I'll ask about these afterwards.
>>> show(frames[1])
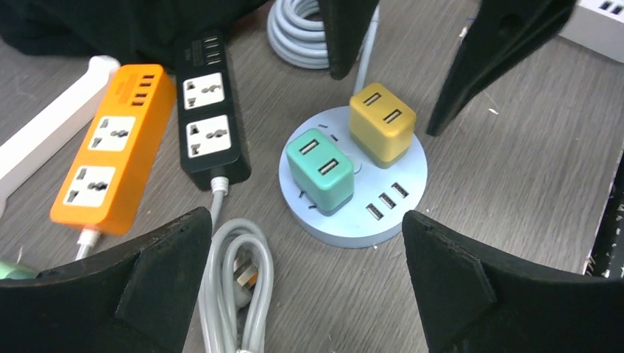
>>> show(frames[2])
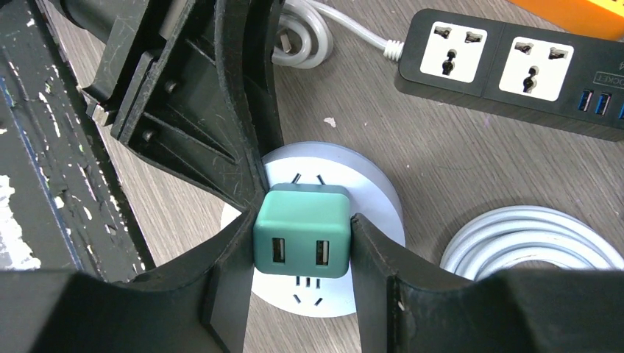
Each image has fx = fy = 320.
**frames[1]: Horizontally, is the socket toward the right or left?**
left

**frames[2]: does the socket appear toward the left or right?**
right

